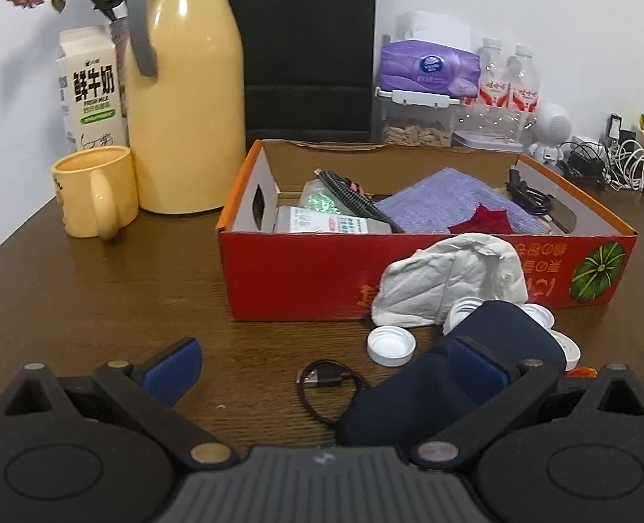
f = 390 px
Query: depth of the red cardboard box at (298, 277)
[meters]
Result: approximately 0.240 m
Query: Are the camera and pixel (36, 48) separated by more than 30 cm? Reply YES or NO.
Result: YES
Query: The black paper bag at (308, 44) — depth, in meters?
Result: approximately 0.455 m
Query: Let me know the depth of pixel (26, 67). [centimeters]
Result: approximately 49.8 cm
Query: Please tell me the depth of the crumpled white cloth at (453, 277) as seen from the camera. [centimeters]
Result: approximately 22.9 cm
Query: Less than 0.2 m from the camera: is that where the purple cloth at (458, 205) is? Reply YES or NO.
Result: NO
